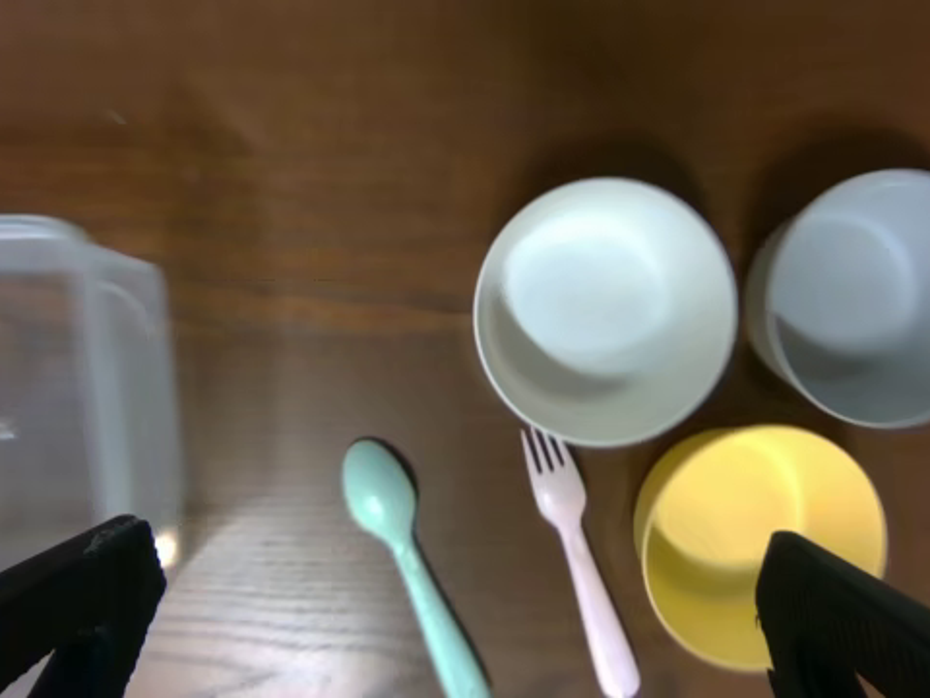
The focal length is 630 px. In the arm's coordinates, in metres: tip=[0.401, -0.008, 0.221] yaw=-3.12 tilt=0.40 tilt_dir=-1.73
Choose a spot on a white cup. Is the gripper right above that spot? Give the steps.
White cup: pixel (884, 278)
Going straight down, the gripper lands at: (416, 399)
Error right in the image ≈ 0.249 m
Error up in the image ≈ 0.067 m
Image right, in the arm's axes = (cos(yaw), sin(yaw)) = (cos(-3.12), sin(-3.12)) = (-1.000, -0.022)
Image up, in the arm's axes = (-sin(yaw), cos(yaw)) = (0.022, -1.000)
Move = error right × image right + error up × image up = 0.249 × (-1.000, -0.022) + 0.067 × (0.022, -1.000) = (-0.248, -0.072) m
New position = tip + move = (0.401, -0.008) + (-0.248, -0.072) = (0.153, -0.080) m
Length of the move = √((-0.248)² + (-0.072)²) = 0.258 m
Lined up (within 0.02 m)? 0.258 ≥ 0.02, so no
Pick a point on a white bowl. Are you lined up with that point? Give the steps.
White bowl: pixel (603, 307)
Going straight down, the gripper lands at: (416, 399)
Error right in the image ≈ 0.097 m
Error up in the image ≈ 0.049 m
Image right, in the arm's axes = (cos(yaw), sin(yaw)) = (cos(-3.12), sin(-3.12)) = (-1.000, -0.022)
Image up, in the arm's axes = (-sin(yaw), cos(yaw)) = (0.022, -1.000)
Move = error right × image right + error up × image up = 0.097 × (-1.000, -0.022) + 0.049 × (0.022, -1.000) = (-0.096, -0.051) m
New position = tip + move = (0.401, -0.008) + (-0.096, -0.051) = (0.305, -0.059) m
Length of the move = √((-0.096)² + (-0.051)²) = 0.109 m
Lined up (within 0.02 m)? 0.109 ≥ 0.02, so no
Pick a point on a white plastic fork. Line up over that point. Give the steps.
White plastic fork: pixel (557, 481)
Going straight down, the gripper lands at: (416, 399)
Error right in the image ≈ 0.073 m
Error up in the image ≈ -0.042 m
Image right, in the arm's axes = (cos(yaw), sin(yaw)) = (cos(-3.12), sin(-3.12)) = (-1.000, -0.022)
Image up, in the arm's axes = (-sin(yaw), cos(yaw)) = (0.022, -1.000)
Move = error right × image right + error up × image up = 0.073 × (-1.000, -0.022) + (-0.042) × (0.022, -1.000) = (-0.074, 0.040) m
New position = tip + move = (0.401, -0.008) + (-0.074, 0.040) = (0.327, 0.032) m
Length of the move = √((-0.074)² + 0.040²) = 0.084 m
Already lined up (within 0.02 m)? 0.084 ≥ 0.02, so no
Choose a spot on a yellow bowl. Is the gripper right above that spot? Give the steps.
Yellow bowl: pixel (746, 483)
Going straight down, the gripper lands at: (416, 399)
Error right in the image ≈ 0.178 m
Error up in the image ≈ -0.045 m
Image right, in the arm's axes = (cos(yaw), sin(yaw)) = (cos(-3.12), sin(-3.12)) = (-1.000, -0.022)
Image up, in the arm's axes = (-sin(yaw), cos(yaw)) = (0.022, -1.000)
Move = error right × image right + error up × image up = 0.178 × (-1.000, -0.022) + (-0.045) × (0.022, -1.000) = (-0.179, 0.041) m
New position = tip + move = (0.401, -0.008) + (-0.179, 0.041) = (0.222, 0.033) m
Length of the move = √((-0.179)² + 0.041²) = 0.184 m
Lined up (within 0.02 m)? 0.184 ≥ 0.02, so no
